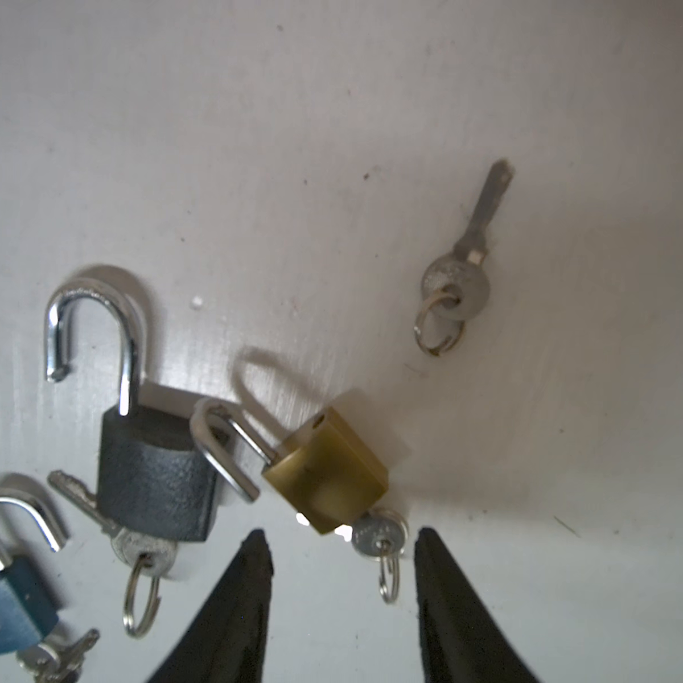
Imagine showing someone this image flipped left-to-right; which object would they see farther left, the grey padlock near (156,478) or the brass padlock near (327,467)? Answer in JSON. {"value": "the brass padlock"}
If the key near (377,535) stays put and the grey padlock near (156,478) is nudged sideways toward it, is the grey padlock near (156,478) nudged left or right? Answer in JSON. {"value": "right"}
